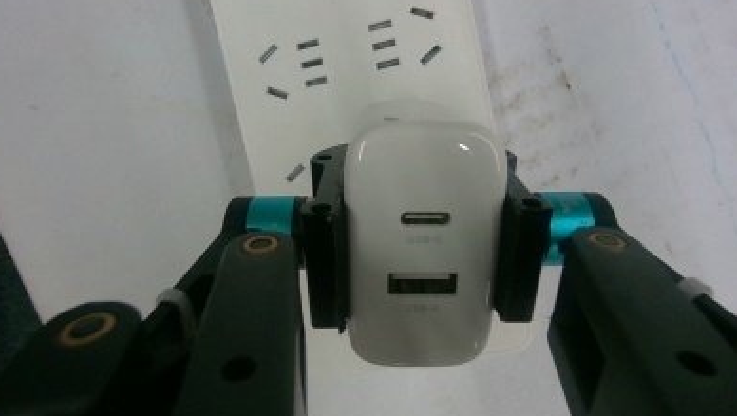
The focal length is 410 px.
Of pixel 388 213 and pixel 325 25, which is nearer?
pixel 388 213

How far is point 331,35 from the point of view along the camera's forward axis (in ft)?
0.451

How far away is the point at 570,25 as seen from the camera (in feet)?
0.502

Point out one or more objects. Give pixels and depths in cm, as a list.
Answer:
- strip (354,59): 13.7 cm
- white USB charger (420,164): 8.6 cm

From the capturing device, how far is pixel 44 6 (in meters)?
0.182

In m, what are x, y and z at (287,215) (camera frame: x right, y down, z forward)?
(-0.018, 0.002, 0.090)

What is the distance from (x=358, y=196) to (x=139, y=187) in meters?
0.141

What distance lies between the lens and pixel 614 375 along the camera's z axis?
0.057 metres

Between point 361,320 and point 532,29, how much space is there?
0.128m

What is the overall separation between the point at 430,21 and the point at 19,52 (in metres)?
0.186

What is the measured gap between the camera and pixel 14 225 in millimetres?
199

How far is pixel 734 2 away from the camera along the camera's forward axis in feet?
0.474

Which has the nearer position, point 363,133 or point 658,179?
point 363,133

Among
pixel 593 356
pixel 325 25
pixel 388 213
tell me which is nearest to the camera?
pixel 593 356

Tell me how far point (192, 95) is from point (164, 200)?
0.159 ft

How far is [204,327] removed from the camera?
0.057m

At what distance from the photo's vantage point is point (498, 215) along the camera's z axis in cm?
9.0

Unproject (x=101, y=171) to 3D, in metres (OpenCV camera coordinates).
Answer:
(-0.121, -0.016, 0.189)
